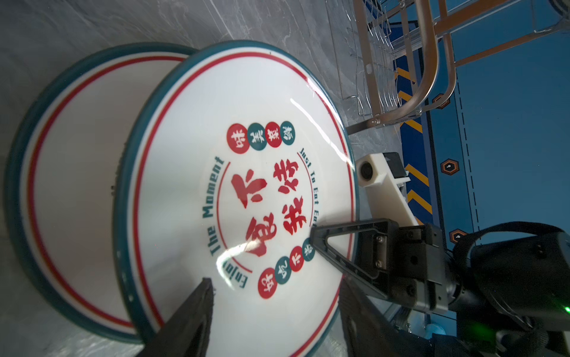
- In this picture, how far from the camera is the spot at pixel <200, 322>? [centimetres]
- 7.6 centimetres
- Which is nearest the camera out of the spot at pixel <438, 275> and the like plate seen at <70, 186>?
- the like plate seen at <70, 186>
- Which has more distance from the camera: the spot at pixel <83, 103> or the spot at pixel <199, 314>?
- the spot at pixel <83, 103>
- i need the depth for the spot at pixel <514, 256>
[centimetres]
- 17.2 centimetres
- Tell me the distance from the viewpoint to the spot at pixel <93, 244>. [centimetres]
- 11.2 centimetres
